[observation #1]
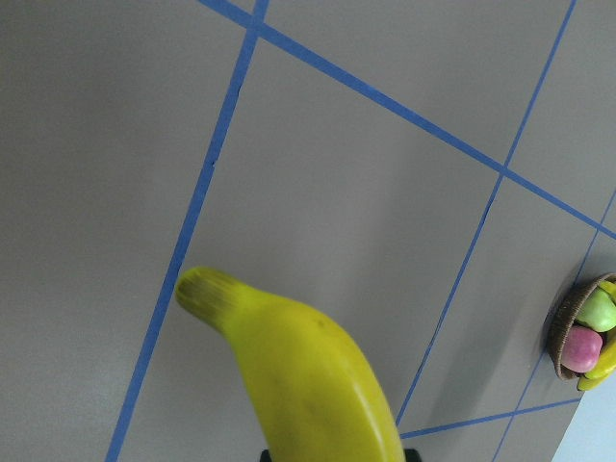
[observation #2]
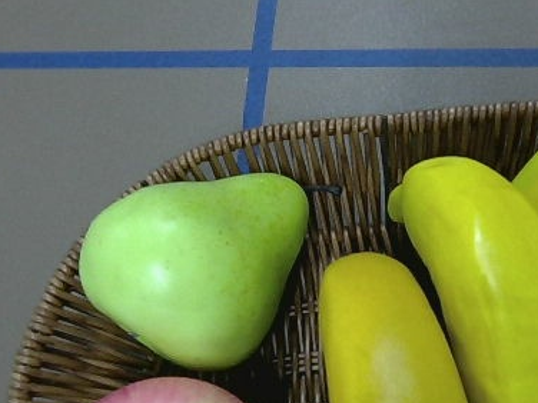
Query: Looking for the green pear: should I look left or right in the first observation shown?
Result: Right.
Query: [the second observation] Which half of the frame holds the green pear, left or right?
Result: Left.
